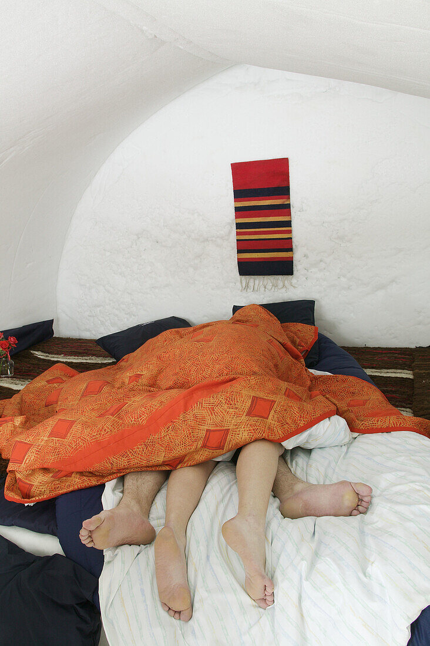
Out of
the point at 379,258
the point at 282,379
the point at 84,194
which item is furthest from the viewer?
the point at 84,194

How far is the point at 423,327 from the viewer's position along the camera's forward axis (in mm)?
2965

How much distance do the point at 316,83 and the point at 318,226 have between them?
0.87 meters

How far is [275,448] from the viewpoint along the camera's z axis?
1430 mm

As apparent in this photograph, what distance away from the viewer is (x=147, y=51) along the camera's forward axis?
7.20 ft

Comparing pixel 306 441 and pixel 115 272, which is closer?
pixel 306 441

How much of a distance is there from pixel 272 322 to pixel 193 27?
1374 mm

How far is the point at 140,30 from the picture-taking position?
1.94 meters

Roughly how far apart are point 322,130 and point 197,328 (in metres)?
1.56

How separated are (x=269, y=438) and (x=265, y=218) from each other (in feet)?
6.67

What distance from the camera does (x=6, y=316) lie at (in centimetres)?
333

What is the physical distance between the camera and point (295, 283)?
319cm

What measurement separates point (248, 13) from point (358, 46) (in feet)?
1.14

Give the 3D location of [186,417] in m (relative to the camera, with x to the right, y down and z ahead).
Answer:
(-0.09, 0.30, 1.44)

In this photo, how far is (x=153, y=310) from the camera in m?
3.63

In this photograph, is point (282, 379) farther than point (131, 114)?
No

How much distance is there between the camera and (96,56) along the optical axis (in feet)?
6.51

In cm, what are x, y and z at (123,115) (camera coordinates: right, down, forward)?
(-60, -136, 302)

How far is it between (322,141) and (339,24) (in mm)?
1772

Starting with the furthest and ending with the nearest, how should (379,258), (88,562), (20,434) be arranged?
(379,258) > (20,434) > (88,562)

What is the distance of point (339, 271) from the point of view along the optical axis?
3.06 meters

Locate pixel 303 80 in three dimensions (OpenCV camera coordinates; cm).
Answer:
(55, -150, 285)

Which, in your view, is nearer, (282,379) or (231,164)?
(282,379)
